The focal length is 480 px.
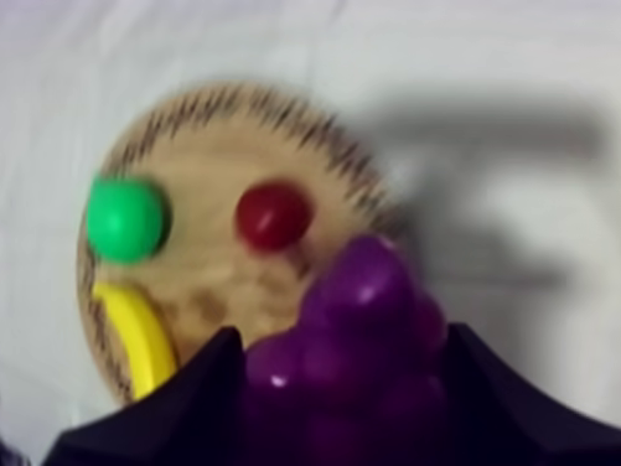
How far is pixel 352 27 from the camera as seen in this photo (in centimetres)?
32.2

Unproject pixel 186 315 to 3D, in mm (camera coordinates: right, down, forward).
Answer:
(-101, 66, 378)

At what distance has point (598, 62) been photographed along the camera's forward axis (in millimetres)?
261

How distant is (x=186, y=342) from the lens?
0.378m

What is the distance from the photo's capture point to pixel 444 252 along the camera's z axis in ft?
0.998

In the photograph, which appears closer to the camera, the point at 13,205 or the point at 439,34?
the point at 439,34

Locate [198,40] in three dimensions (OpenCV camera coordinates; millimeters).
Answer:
(-95, -158, 369)

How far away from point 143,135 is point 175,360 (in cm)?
18.8

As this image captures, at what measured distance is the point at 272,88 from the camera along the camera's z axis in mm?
331

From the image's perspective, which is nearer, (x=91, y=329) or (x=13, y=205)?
(x=91, y=329)

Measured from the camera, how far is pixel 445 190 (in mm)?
303

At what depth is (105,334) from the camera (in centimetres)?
40.7

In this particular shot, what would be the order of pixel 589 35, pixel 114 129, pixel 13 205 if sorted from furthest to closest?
pixel 13 205, pixel 114 129, pixel 589 35

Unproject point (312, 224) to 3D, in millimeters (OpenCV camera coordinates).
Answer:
(2, -5, 329)

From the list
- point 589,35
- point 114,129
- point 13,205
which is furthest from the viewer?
point 13,205

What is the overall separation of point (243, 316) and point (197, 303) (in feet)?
0.141

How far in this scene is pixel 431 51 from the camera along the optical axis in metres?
0.302

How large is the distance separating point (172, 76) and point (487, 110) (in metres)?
0.253

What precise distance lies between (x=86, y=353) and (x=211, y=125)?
0.852 feet

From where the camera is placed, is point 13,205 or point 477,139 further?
point 13,205

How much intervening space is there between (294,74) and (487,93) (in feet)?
0.454

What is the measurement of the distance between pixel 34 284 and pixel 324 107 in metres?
0.365

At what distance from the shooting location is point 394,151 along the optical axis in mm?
314
